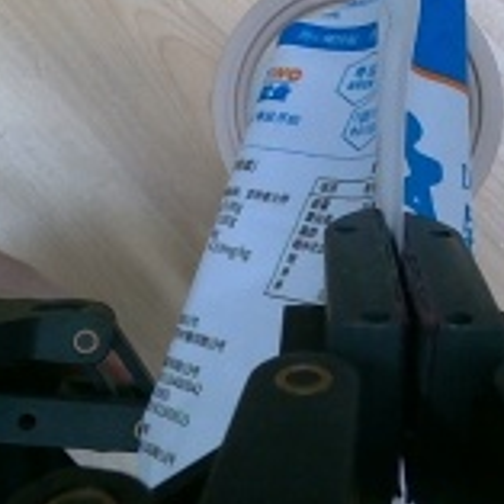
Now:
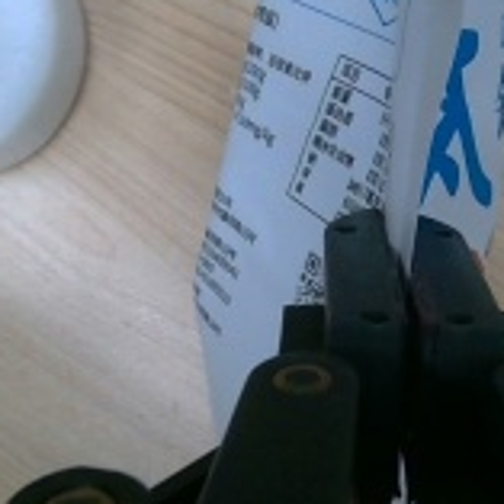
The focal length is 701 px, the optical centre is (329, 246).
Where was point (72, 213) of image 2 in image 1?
hidden
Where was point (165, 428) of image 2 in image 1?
hidden
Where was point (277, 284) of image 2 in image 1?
out of view
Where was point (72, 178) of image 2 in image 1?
hidden
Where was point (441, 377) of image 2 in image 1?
on the gripper
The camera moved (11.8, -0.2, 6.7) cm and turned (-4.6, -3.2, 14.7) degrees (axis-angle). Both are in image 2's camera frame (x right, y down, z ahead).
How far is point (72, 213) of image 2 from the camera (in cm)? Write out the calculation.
Same point in image 1: hidden, so can't triangulate
Depth by eye ≈ 21.3 cm
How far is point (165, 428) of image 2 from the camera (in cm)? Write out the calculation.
Same point in image 1: hidden, so can't triangulate
Depth by eye ≈ 21.8 cm
